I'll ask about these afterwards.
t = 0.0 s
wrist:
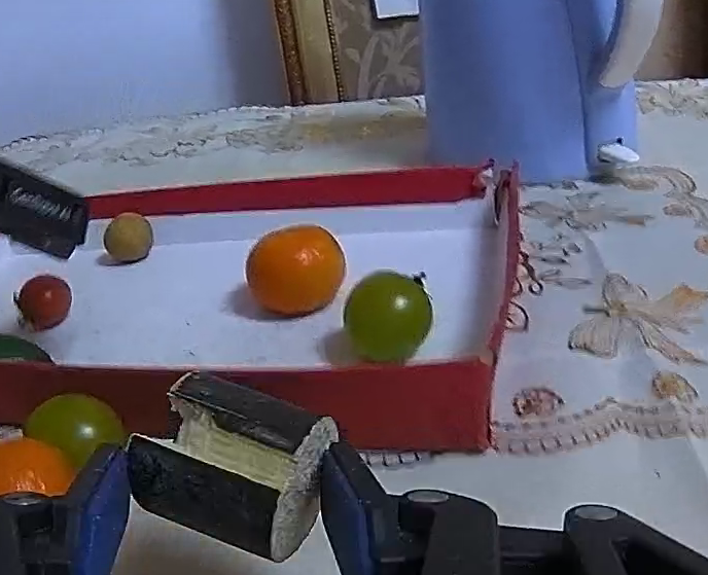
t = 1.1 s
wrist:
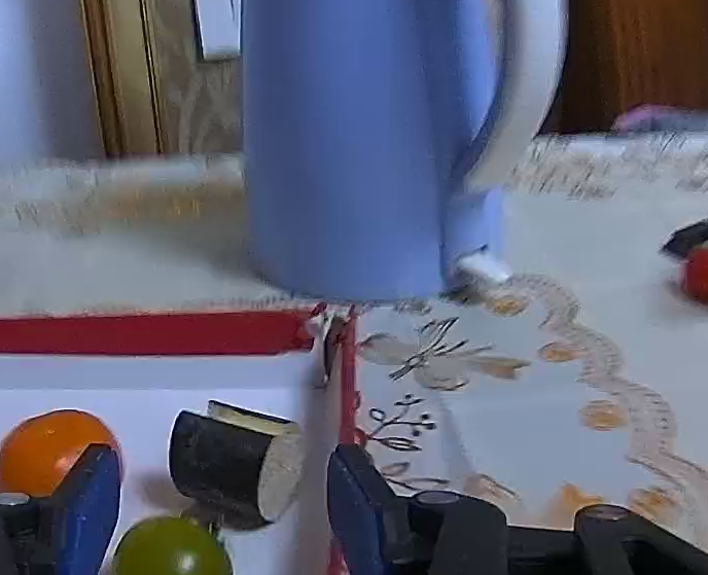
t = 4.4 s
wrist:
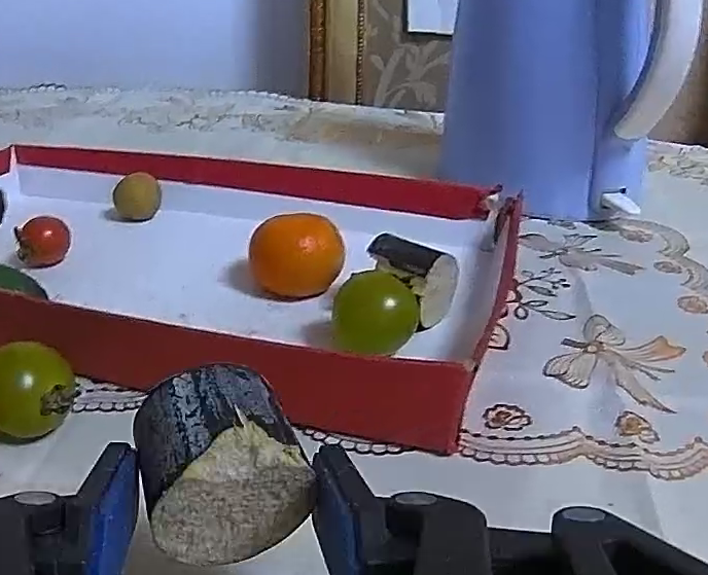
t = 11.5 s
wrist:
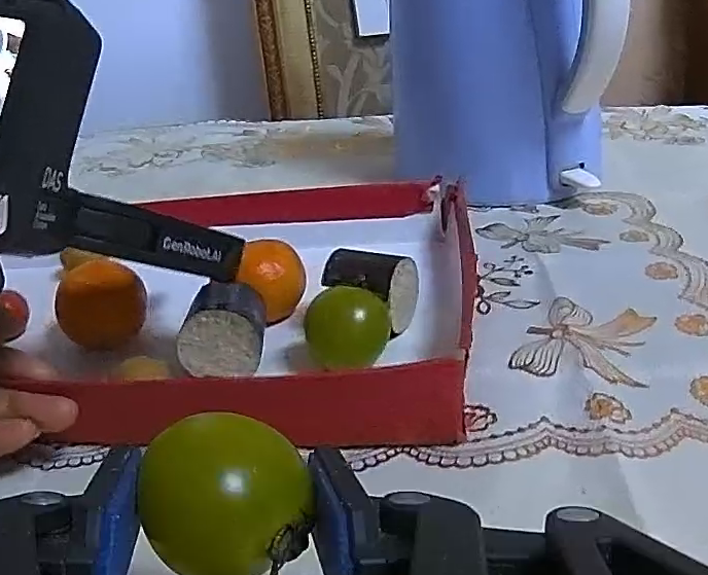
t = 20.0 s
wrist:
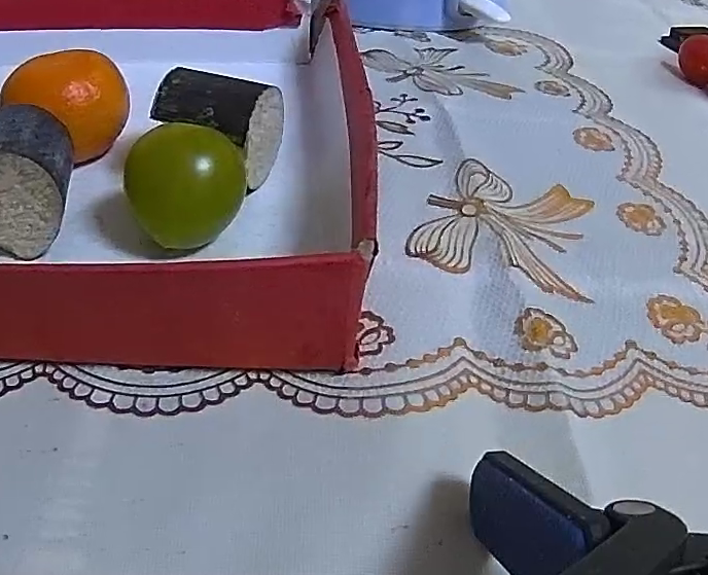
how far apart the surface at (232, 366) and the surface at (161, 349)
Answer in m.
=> 0.018 m
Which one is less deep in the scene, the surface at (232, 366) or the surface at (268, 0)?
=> The surface at (232, 366)
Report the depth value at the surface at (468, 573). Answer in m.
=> 0.145 m
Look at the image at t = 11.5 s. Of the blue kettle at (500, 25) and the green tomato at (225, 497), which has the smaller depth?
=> The green tomato
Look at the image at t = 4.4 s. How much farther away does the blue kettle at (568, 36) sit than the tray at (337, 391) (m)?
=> 0.193 m
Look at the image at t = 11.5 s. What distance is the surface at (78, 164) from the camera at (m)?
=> 0.690 m
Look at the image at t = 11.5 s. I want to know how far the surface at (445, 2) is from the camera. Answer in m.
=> 0.454 m
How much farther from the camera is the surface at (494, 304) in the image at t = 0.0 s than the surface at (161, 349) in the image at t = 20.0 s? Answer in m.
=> 0.147 m
